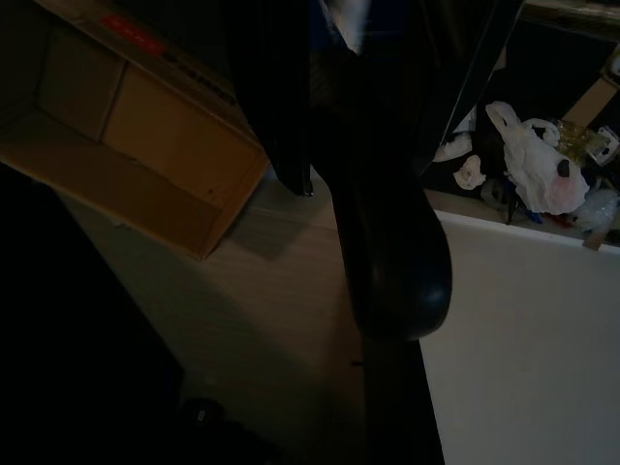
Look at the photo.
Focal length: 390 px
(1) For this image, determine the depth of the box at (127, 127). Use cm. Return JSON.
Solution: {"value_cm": 70.9}
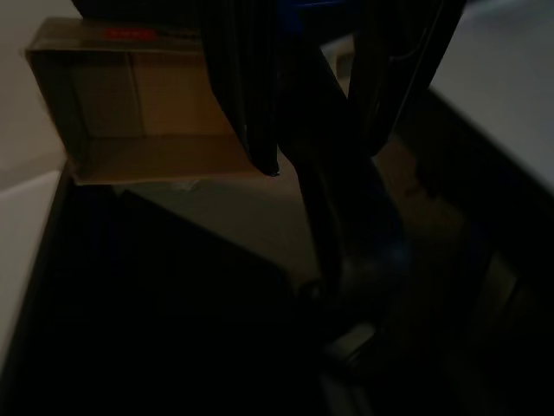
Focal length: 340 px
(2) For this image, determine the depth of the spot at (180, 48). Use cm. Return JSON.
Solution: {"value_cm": 57.7}
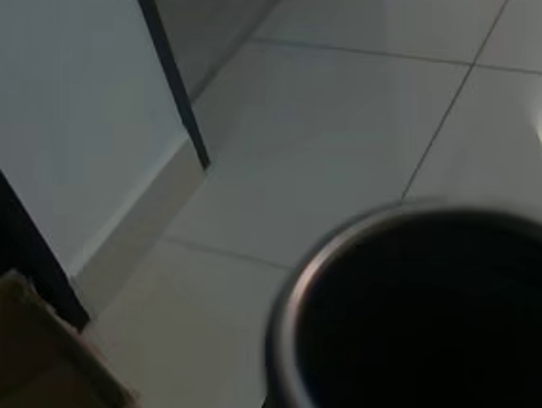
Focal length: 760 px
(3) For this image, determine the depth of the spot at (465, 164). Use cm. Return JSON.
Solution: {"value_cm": 108.8}
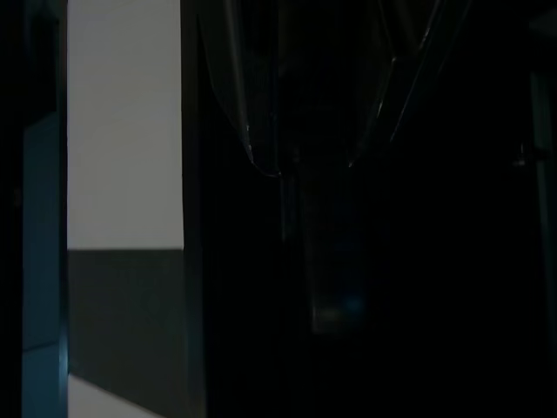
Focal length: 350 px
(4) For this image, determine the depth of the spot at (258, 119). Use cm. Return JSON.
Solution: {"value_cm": 7.0}
